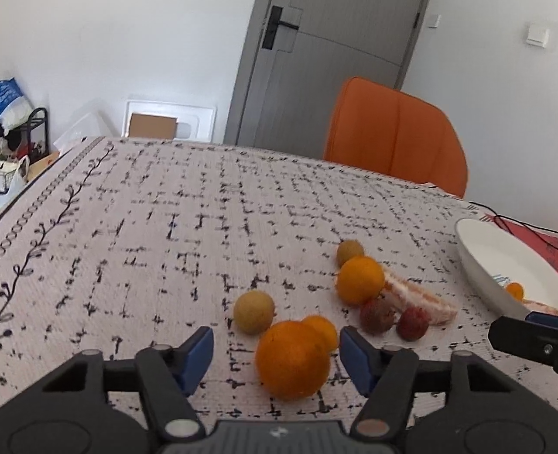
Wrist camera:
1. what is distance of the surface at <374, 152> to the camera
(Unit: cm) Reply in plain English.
I'd estimate 79.0 cm.
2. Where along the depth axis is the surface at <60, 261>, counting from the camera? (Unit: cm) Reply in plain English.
Its depth is about 19.7 cm.
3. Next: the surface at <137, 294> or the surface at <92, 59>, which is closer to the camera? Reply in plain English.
the surface at <137, 294>
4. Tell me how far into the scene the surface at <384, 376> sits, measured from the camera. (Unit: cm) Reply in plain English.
Estimated at 7.9 cm.
